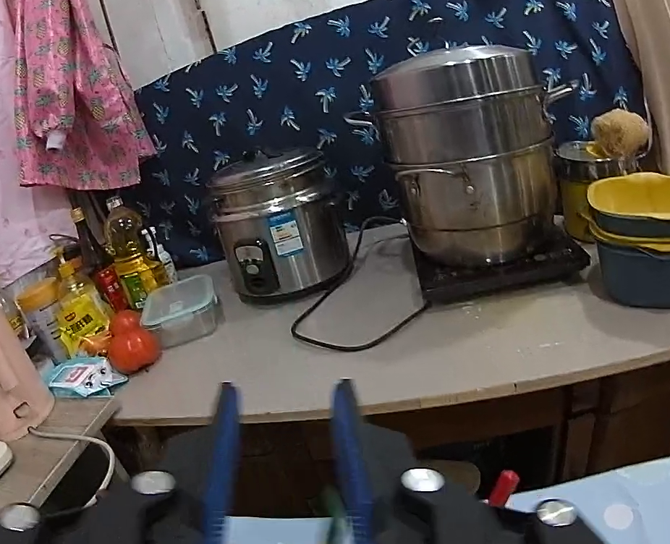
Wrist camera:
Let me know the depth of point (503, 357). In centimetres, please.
53.1 centimetres

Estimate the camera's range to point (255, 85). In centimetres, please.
94.7 centimetres

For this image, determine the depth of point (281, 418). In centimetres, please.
54.2 centimetres

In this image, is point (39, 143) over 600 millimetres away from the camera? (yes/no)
Yes

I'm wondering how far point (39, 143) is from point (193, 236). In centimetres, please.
48.7 centimetres

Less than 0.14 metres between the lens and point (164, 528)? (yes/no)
Yes

